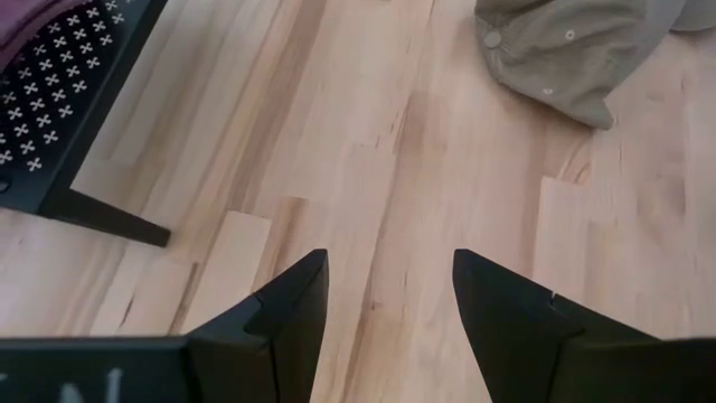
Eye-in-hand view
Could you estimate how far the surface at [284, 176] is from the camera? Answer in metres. Somewhere near 0.332m.
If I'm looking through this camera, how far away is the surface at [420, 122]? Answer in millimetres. It's roughly 356mm from the lens.
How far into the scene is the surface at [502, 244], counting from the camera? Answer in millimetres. Depth: 323mm.
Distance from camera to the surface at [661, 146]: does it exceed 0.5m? No
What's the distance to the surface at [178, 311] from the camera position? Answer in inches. 11.5in, roughly.
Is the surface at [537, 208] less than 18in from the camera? Yes
